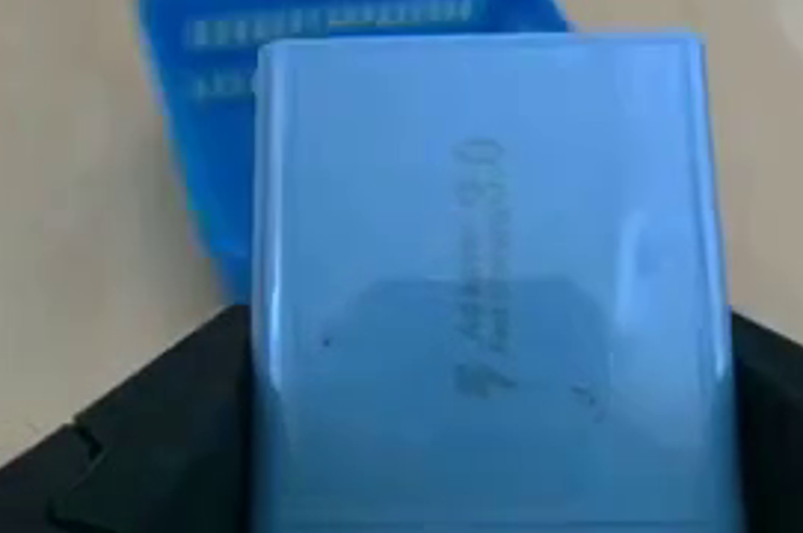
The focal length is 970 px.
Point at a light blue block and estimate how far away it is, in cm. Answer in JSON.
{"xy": [487, 368], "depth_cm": 8.1}
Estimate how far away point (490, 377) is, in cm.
8.0
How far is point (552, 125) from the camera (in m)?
0.086
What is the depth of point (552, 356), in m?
0.081
